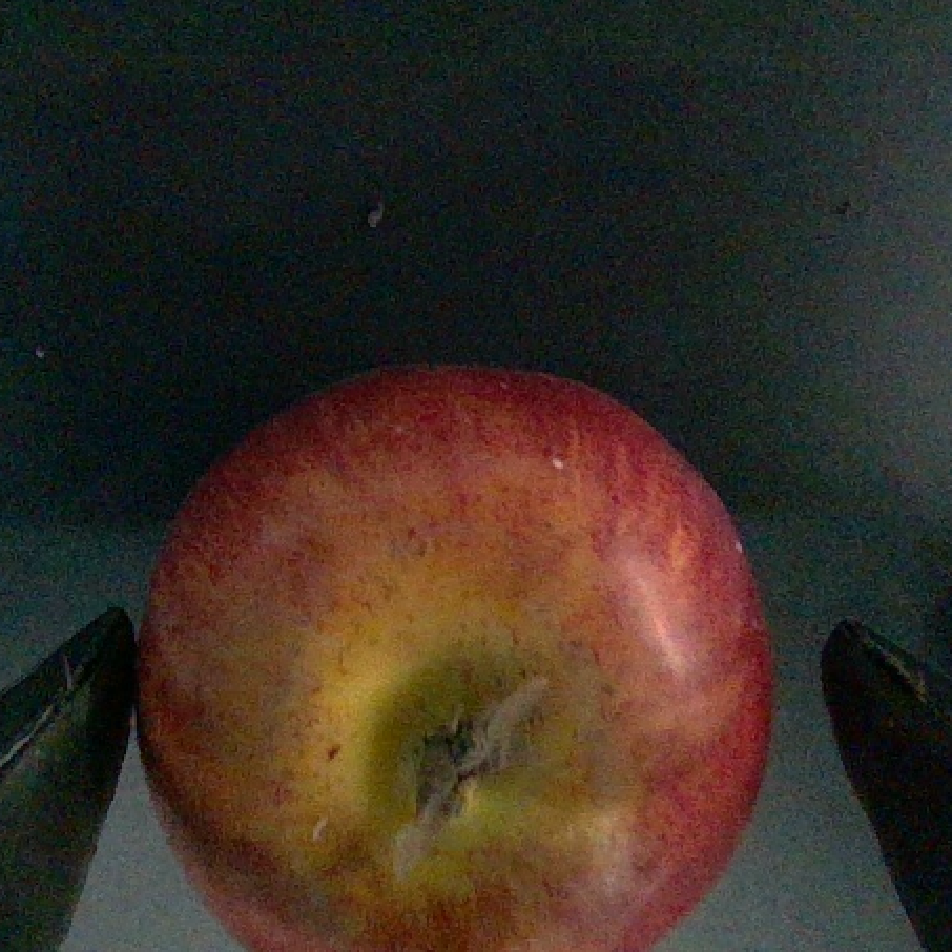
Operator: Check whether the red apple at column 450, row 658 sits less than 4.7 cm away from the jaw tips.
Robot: Yes.
